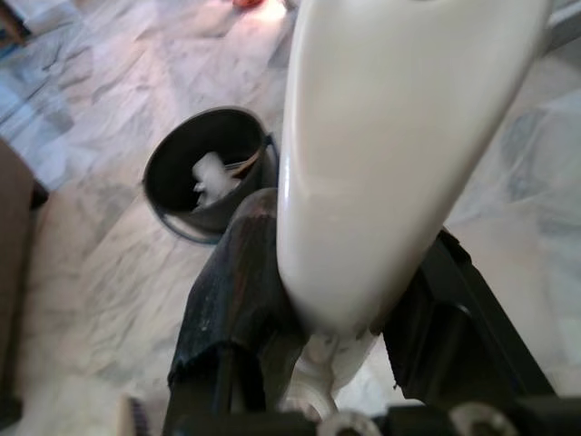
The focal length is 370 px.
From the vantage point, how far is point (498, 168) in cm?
84.4

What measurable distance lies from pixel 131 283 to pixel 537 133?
1.070 metres

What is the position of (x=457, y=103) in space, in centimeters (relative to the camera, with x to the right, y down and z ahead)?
(3.2, -2.1, 7.1)

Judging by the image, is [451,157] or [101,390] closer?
[451,157]

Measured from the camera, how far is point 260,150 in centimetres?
71.4

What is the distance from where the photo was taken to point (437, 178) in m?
0.076

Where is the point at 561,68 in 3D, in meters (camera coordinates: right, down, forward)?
(0.664, -0.356, 0.905)

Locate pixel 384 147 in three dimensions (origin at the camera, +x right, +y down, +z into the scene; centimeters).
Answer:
(1.9, -1.4, 7.6)

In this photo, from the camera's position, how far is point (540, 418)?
0.210 ft

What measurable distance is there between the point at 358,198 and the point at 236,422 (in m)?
0.048

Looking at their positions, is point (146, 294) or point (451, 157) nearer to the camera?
point (451, 157)

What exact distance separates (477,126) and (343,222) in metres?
0.032

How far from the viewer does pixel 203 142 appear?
2.770 feet

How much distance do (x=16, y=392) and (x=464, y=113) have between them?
1183 millimetres

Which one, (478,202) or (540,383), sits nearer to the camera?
(540,383)

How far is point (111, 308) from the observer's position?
0.953 metres

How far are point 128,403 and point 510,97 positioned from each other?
912mm

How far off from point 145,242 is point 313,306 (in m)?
1.055

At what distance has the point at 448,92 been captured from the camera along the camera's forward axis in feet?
0.232

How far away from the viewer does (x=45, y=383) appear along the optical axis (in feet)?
2.950

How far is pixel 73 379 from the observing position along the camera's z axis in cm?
88.2
